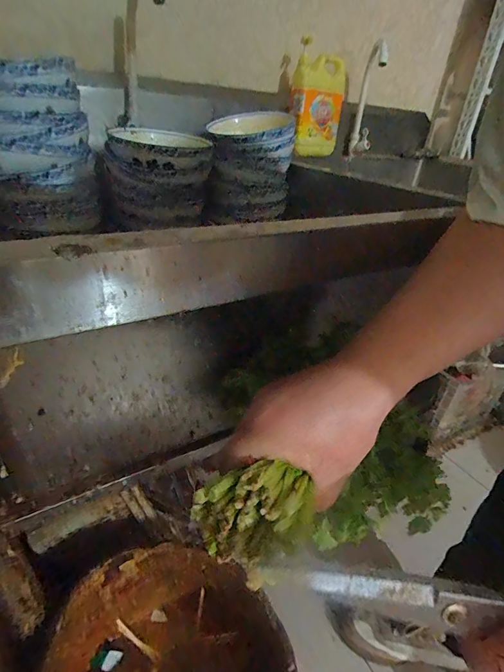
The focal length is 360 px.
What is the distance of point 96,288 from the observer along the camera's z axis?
0.736 ft

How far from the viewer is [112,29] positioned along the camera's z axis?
801mm

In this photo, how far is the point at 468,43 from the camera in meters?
1.218

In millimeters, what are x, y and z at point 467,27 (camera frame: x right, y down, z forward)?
(712, -1023, 1190)

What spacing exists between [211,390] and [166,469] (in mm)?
123

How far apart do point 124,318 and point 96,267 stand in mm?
40

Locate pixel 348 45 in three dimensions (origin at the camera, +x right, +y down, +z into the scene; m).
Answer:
(0.281, -0.845, 1.044)

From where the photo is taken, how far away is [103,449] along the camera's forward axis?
0.385 m

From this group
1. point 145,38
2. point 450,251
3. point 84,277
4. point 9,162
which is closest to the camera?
point 84,277

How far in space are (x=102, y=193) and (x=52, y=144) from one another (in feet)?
0.339

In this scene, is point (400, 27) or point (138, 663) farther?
point (400, 27)

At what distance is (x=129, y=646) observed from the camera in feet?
1.854

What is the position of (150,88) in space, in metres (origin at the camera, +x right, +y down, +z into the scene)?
(-0.232, -0.568, 0.823)

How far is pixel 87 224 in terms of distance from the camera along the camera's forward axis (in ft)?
2.114

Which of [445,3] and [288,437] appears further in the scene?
[445,3]

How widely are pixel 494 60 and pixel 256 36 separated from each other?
2.443ft

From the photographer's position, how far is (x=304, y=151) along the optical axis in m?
1.009

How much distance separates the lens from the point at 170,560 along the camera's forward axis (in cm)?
56.8

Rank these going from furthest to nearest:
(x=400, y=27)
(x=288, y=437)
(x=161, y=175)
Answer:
(x=400, y=27), (x=161, y=175), (x=288, y=437)

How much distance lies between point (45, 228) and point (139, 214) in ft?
0.543

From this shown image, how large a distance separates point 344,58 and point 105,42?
2.189 ft

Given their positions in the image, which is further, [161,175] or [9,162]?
[161,175]

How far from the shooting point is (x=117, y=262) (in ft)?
0.731
